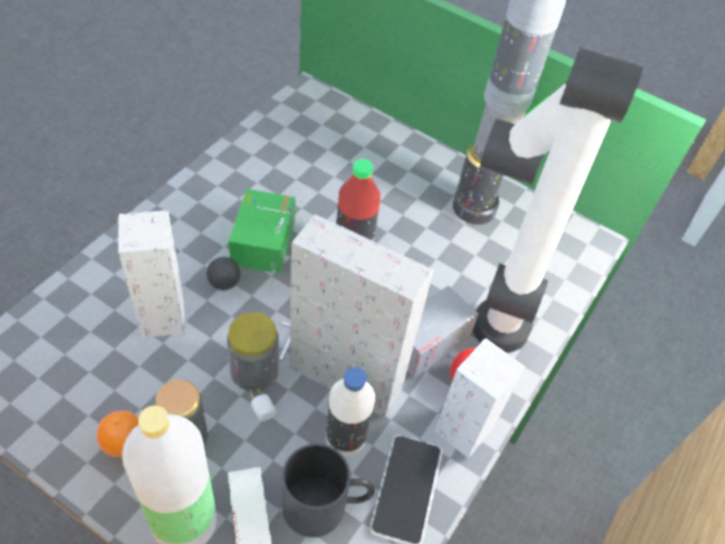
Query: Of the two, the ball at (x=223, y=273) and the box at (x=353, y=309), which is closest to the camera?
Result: box
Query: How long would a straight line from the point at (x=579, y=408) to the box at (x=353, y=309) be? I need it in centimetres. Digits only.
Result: 145.5
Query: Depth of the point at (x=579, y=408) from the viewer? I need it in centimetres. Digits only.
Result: 222.8
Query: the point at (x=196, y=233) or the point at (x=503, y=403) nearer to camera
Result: point at (x=503, y=403)
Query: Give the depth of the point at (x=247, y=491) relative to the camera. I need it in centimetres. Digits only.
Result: 102.3
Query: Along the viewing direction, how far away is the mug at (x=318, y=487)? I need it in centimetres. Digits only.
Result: 107.0
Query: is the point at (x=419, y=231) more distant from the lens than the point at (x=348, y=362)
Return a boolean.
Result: True
